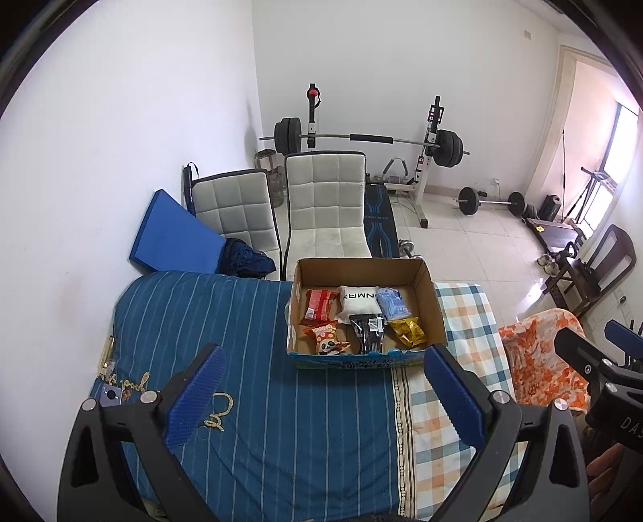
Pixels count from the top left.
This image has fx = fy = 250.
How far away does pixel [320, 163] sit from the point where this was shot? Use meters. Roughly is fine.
1.1 m

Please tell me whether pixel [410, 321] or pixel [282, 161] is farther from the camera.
pixel [282, 161]

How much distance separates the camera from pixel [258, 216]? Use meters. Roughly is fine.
1.1 m

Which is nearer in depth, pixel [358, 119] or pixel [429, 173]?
pixel [358, 119]

